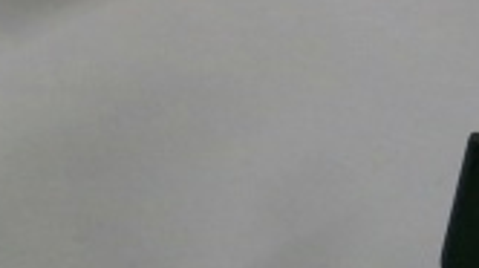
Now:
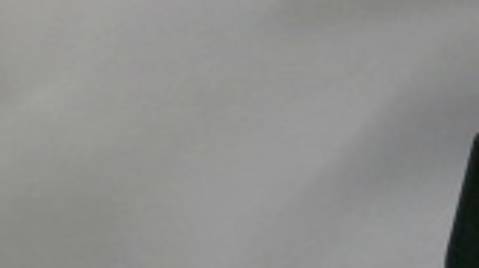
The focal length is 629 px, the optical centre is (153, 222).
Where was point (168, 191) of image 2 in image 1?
[405, 40]
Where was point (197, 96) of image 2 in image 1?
out of view
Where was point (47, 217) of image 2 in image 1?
[281, 37]
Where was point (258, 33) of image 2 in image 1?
out of view
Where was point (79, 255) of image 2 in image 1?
[314, 75]
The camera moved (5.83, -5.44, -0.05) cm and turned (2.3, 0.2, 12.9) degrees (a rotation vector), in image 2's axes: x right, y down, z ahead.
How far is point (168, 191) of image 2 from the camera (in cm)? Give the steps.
In image 1: (405, 40)
Lens distortion: small
Without the rotation = (405, 40) rotated by (-2.3, -0.2, -12.9) degrees = (356, 17)
Shift in x = 356 - 168 = 188 px
Pixels from centre = 356 - 153 = 203 px
Depth = (focal length * move right - pixels from centre * move ahead) / shift = (629 * 5.83 - 203 * (-0.05)) / 188 = (3667.07 - (-10.15)) / 188 = 3677.22 / 188 = 19.6 cm
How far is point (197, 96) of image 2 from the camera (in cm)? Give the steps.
In image 1: out of view, so can't triangulate
Estimated depth ~ 21.5 cm
